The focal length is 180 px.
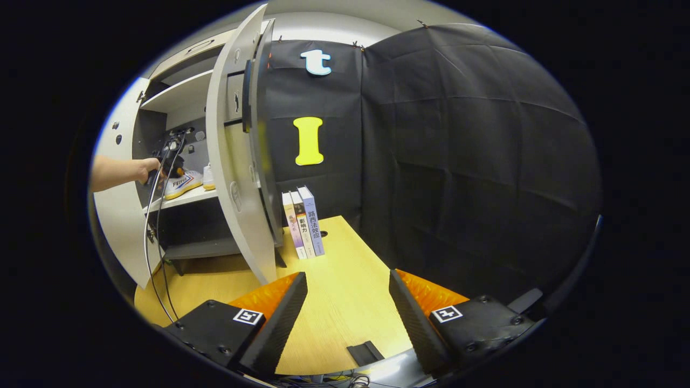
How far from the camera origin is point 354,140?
100.8 cm

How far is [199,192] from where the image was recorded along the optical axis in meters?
0.381

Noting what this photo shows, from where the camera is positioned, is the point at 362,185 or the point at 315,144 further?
the point at 362,185

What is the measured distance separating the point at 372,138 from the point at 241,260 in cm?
97.4

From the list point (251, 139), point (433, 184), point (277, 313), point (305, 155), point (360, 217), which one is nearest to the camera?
point (277, 313)

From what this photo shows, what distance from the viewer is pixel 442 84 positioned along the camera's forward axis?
1.556 ft

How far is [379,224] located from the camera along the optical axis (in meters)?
1.067

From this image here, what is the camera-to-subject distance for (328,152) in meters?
0.927

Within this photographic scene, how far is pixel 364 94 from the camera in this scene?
885 millimetres

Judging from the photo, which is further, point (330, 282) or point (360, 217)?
point (360, 217)

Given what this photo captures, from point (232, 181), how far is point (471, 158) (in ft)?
2.379

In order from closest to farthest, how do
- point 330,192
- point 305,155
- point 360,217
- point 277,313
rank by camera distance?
point 277,313 < point 305,155 < point 330,192 < point 360,217

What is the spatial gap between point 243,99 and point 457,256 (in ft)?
3.077

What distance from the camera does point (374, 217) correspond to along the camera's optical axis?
3.601 ft

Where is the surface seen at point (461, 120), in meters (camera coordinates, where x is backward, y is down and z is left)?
(-0.483, -0.341, -0.456)

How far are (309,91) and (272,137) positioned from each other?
371 mm

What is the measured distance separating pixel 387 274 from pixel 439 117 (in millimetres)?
719

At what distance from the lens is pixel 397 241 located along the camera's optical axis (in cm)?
96.5

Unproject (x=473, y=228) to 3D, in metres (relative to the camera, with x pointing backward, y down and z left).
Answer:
(-0.553, 0.142, -0.537)

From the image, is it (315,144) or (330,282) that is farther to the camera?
(315,144)

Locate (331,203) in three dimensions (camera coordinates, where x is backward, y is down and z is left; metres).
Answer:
(-1.037, 0.040, 0.078)

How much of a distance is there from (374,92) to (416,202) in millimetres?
750

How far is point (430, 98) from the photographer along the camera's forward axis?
55.7 centimetres
